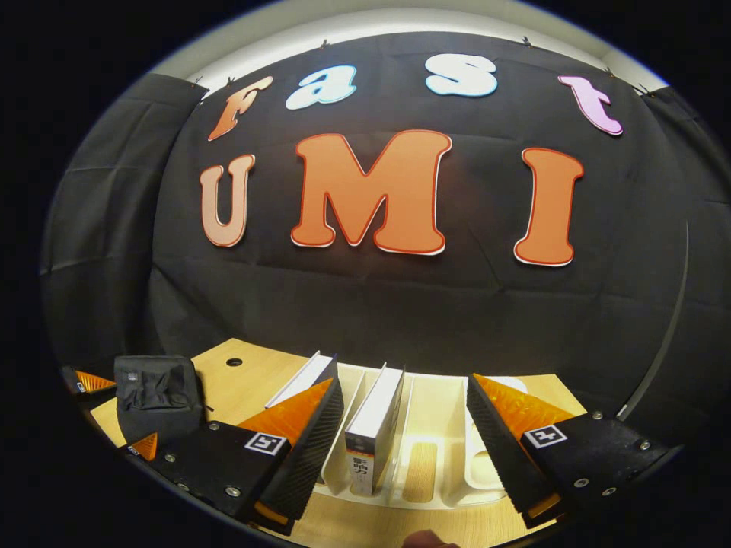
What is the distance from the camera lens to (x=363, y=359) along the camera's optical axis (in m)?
0.65

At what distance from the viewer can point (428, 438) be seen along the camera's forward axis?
1.190ft

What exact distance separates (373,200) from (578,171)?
18.54 inches

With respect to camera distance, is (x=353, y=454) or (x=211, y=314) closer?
(x=353, y=454)

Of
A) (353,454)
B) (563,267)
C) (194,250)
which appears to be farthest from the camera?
(194,250)

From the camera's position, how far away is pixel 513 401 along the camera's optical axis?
94mm

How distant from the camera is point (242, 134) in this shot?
0.59 metres

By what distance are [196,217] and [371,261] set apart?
27.16 inches

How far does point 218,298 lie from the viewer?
763mm

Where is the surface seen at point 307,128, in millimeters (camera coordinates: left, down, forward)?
(163, -424, 515)

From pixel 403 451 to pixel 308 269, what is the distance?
510 mm

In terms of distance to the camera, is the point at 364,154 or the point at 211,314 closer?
the point at 364,154

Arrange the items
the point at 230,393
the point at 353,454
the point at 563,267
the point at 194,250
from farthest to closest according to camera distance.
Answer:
1. the point at 194,250
2. the point at 230,393
3. the point at 563,267
4. the point at 353,454

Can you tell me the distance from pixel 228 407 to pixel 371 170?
27.79 inches

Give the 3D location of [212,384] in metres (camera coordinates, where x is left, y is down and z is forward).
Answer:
(0.448, 0.344, 0.525)

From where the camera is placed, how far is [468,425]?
0.25 m

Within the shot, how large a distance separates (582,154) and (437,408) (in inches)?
26.90

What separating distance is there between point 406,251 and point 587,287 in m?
0.44

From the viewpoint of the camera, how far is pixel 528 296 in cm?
44.8

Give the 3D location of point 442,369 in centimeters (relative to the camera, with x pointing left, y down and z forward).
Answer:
(-20.1, 29.1, 58.7)

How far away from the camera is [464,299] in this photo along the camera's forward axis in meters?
0.50

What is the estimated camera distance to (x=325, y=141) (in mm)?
499
